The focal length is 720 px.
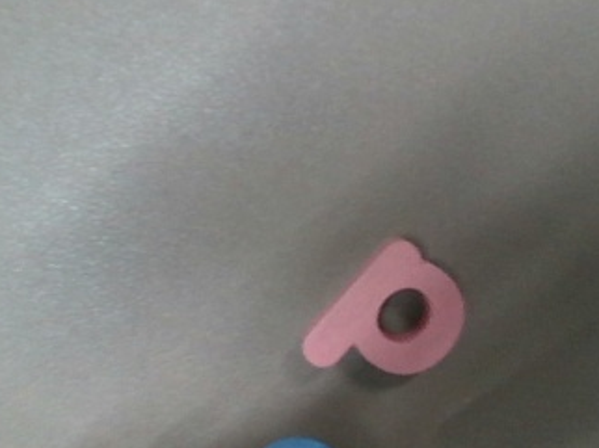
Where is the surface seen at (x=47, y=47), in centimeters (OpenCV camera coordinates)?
(-5.2, -3.6, 15.0)

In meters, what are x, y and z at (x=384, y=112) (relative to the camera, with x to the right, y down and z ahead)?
(0.018, -0.023, 0.152)

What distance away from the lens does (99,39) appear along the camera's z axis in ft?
0.492

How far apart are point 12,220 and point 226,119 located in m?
0.050

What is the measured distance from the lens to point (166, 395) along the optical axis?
15.6cm

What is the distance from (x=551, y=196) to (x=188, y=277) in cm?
8.0

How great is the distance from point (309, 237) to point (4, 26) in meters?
0.076

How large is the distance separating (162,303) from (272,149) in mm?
40

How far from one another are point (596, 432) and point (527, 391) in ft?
0.061

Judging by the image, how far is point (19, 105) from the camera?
15.1 cm

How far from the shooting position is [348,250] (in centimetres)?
15.4

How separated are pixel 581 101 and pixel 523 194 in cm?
2.3

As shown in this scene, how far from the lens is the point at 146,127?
0.151 metres

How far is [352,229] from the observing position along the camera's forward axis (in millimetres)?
154

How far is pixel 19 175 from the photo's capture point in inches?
5.97

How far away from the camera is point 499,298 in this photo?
0.156 m

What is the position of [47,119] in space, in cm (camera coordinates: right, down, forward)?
(-5.2, -2.2, 15.1)

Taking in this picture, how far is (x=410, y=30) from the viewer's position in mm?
151
